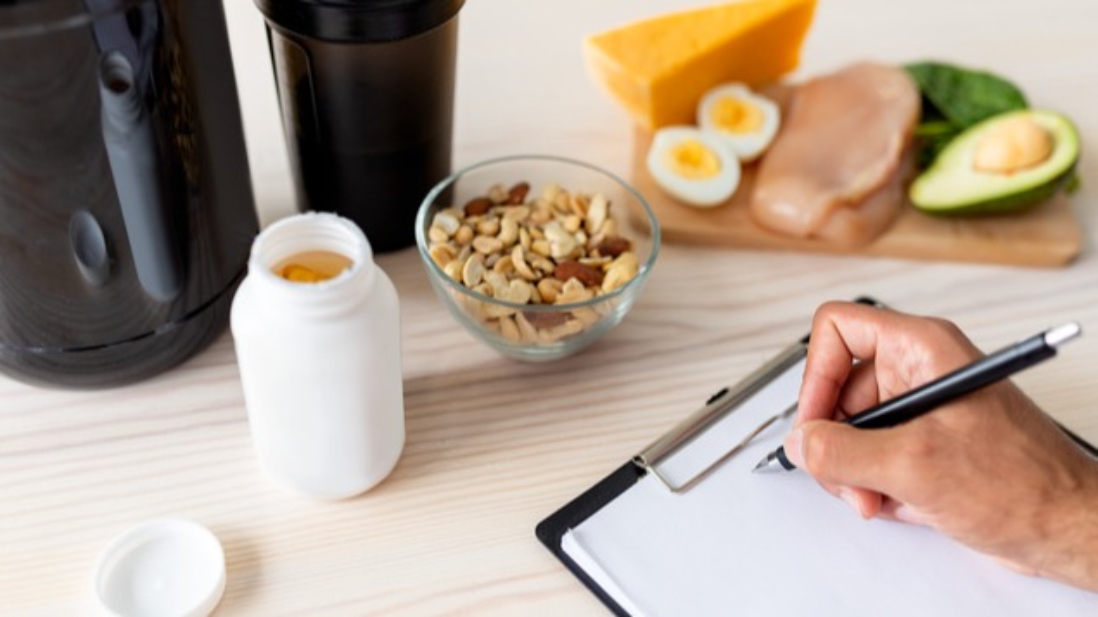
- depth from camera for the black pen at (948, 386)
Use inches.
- roughly 30 in
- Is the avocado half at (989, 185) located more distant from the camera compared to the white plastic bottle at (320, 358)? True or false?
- true
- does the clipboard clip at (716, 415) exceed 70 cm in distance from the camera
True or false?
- true
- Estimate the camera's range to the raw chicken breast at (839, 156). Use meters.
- roughly 1.00 m
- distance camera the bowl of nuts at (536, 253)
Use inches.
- roughly 35 in
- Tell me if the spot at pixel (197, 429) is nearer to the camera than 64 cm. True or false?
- false
